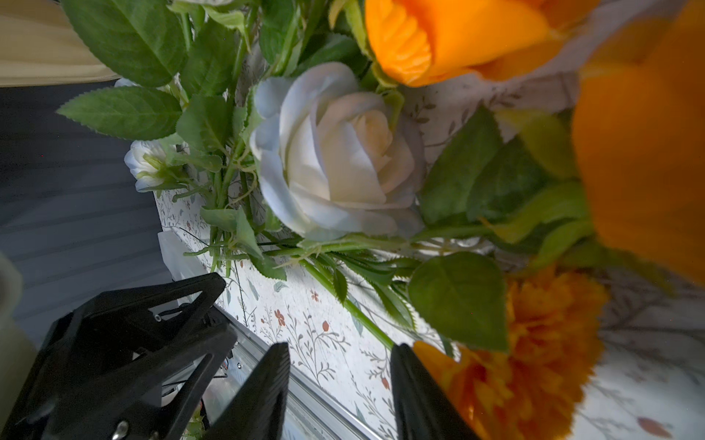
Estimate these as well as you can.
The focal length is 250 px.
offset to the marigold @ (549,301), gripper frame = right: 68 mm, then up: 27 mm, then back: 1 mm
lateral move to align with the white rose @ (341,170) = left: 1 mm
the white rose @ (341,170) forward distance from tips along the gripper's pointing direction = 22 mm
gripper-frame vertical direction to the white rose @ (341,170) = up
